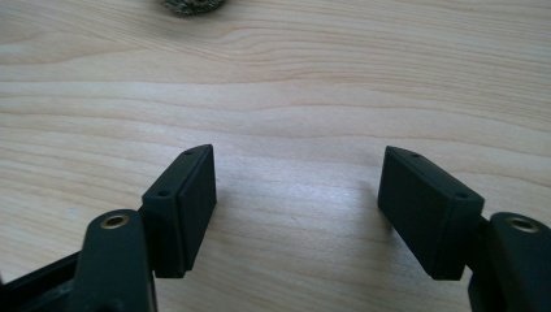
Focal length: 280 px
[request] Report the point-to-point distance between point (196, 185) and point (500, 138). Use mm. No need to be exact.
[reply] 131
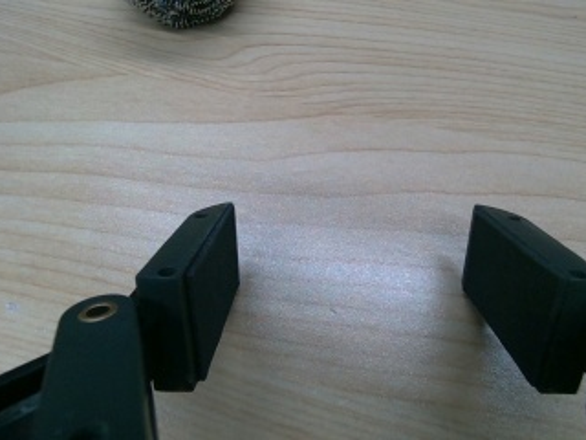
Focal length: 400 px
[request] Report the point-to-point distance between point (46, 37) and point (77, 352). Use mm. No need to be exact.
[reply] 153
